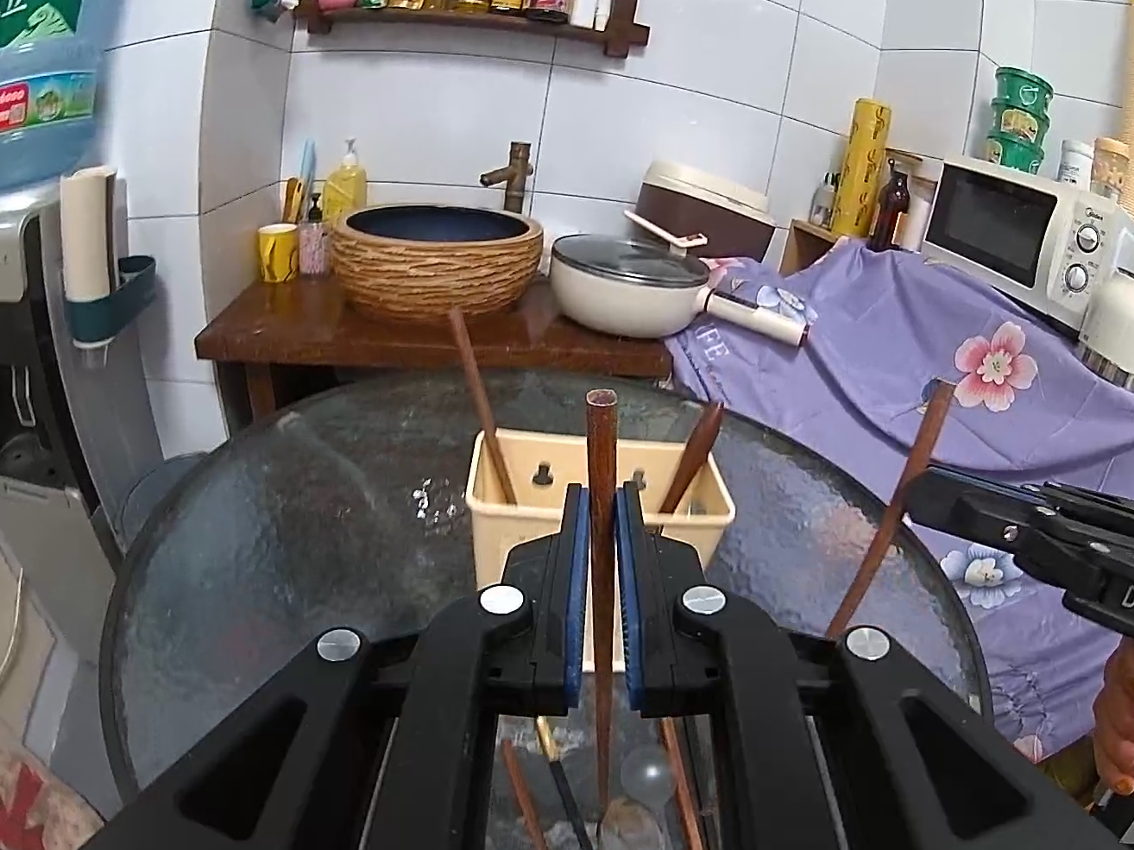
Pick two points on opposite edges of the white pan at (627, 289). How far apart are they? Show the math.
Physical size: about 38.6 cm
Opposite edges: (550, 275), (777, 313)
Apparent size = sqrt((777 - 550)^2 + (313 - 275)^2) = 230 px
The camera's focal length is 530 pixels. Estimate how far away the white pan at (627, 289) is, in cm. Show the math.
Depth = focal length * physical size / apparent size = 530 * 38.6 / 230 = 88.9 cm
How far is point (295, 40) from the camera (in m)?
0.853
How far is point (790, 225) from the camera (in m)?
1.348
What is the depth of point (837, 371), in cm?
83.9
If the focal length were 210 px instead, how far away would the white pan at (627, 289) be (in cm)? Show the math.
Depth = focal length * physical size / apparent size = 210 * 38.6 / 230 = 35.2 cm
